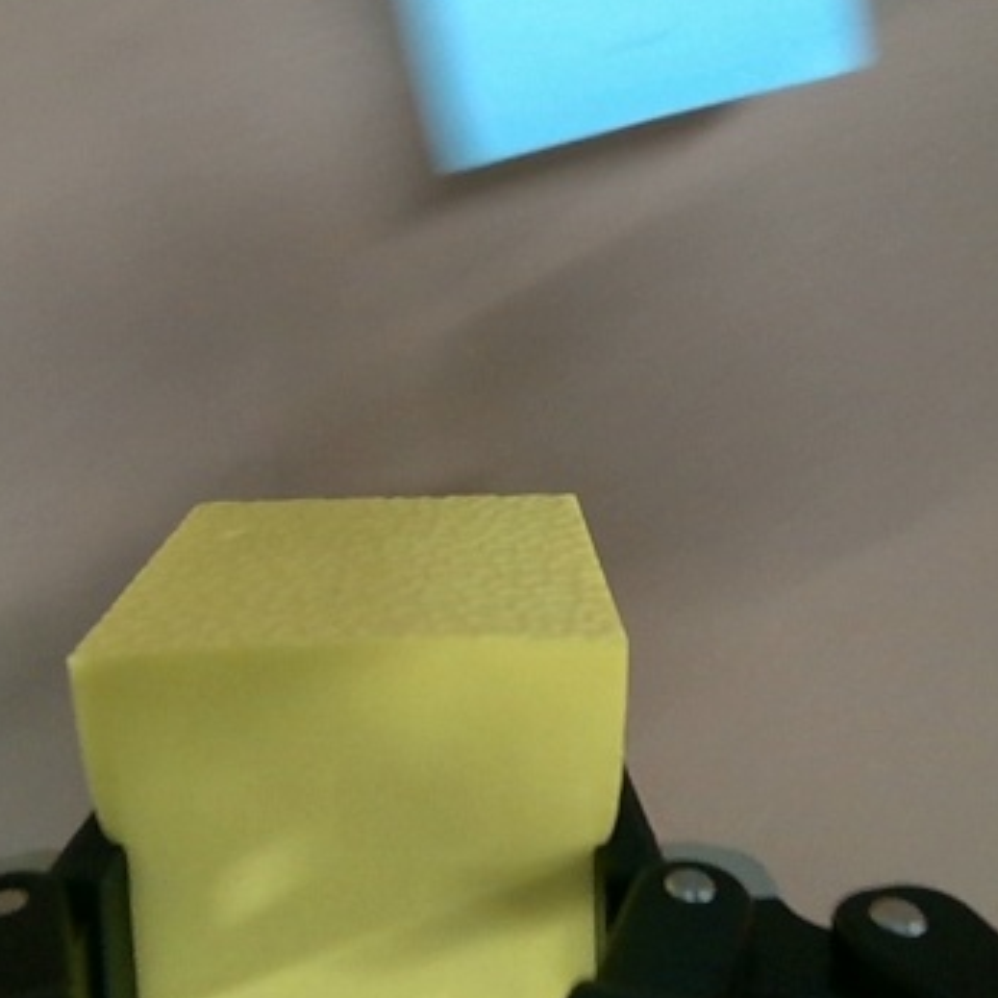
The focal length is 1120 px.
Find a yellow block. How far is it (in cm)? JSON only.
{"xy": [350, 705], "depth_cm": 11.4}
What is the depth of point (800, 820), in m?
0.255
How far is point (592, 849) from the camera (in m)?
0.119
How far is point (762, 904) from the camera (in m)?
0.112
